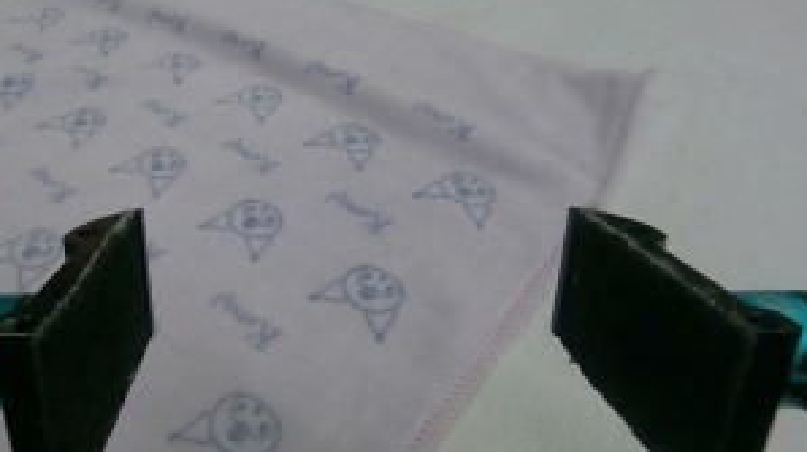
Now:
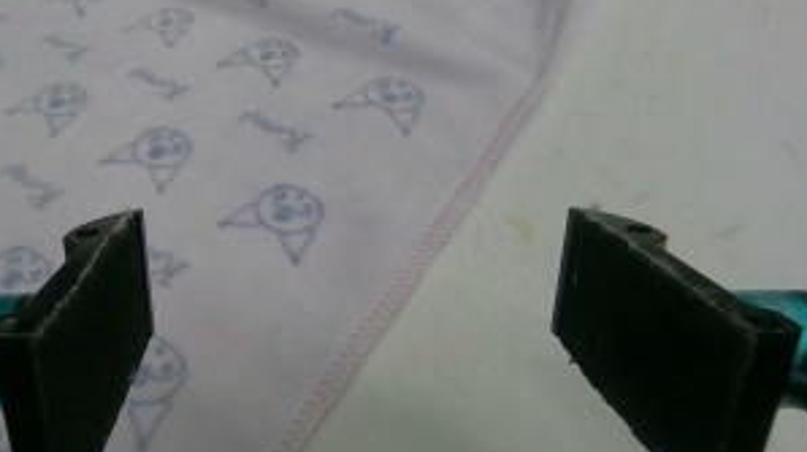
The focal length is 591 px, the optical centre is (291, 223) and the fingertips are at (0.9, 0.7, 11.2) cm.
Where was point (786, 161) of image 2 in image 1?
out of view
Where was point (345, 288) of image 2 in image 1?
[425, 368]
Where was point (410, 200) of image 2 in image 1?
[484, 292]
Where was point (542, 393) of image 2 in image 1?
out of view
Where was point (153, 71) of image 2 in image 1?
[245, 144]
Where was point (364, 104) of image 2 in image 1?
[441, 195]
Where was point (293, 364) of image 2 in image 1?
[379, 435]
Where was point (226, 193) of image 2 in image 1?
[315, 268]
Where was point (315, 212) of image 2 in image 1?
[397, 294]
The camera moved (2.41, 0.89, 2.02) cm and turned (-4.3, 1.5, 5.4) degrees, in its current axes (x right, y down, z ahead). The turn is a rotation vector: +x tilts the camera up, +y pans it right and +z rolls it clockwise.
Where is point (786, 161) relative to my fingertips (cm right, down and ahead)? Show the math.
Match in image 1: out of view, so can't triangulate
Depth by eye: about 17.2 cm
Right of the camera: about 14.6 cm
Down from the camera: about -1.9 cm
From the fingertips = (right, down, depth) - fingertips = (14.6, -1.9, 17.2) - (0.9, 0.7, 11.2) = (13.7, -2.6, 6.0) cm
Would the fingertips close on that exact spot? no
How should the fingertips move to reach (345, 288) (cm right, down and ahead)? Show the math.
Match in image 1: (425, 368)
Lens distortion: small
With the camera's turn undone = (425, 368) rotated by (4.3, -1.5, -5.4) degrees = (418, 309)
Parallax in x = 418 - 345 = 73 px
Pixels from centre = 418 - 291 = 127 px
Depth = (focal length * move right - pixels from centre * move ahead) / parallax = (591 * 2.41 - 127 * 2.02) / 73 = (1424.31 - 256.54) / 73 = 1167.77 / 73 = 16.0 cm
Right of the camera = (x - centre x) * depth / focal length = (345 - 291) * 16.0 / 591 = 1.5 cm
Down from the camera = (y - centre y) * depth / focal length = (288 - 223) * 16.0 / 591 = 1.8 cm
From the fingertips = (right, down, depth) - fingertips = (1.5, 1.8, 16.0) - (0.9, 0.7, 11.2) = (0.6, 1.1, 4.8) cm
Would the fingertips close on that exact spot? no
